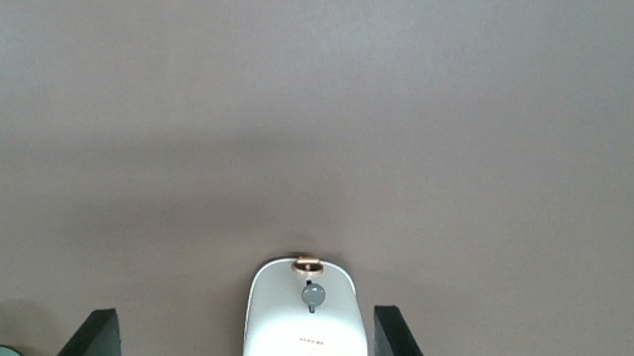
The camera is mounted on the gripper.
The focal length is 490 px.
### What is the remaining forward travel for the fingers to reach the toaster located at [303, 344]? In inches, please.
12.0 inches

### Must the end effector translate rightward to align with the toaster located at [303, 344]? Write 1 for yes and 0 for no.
1

